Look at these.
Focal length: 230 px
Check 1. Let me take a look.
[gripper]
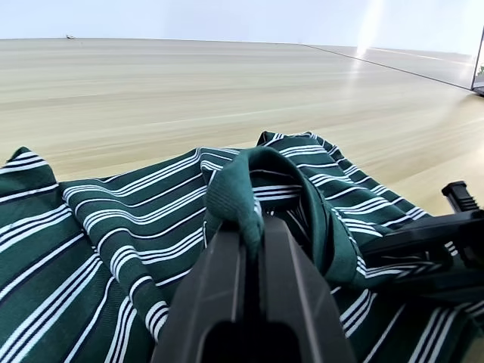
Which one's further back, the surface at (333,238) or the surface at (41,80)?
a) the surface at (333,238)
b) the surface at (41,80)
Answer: b
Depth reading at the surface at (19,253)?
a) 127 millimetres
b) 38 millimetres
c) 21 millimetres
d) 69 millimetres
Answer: a
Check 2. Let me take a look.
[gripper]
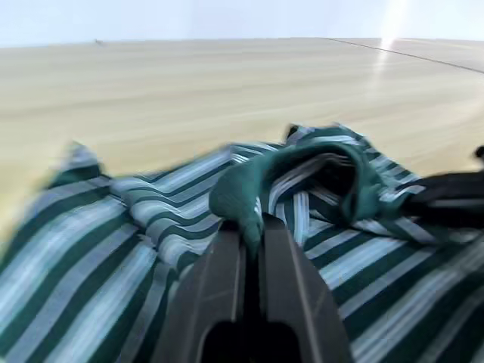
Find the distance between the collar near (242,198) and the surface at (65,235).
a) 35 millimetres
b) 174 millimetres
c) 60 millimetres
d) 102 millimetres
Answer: d
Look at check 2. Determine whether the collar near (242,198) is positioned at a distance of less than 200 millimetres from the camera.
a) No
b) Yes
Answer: b
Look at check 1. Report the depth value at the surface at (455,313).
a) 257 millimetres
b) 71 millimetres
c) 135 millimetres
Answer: c
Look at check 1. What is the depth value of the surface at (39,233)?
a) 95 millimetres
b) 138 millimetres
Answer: b
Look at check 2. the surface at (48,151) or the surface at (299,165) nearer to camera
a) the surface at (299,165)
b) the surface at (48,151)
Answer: a
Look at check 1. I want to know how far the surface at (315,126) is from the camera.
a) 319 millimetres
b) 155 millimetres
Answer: a
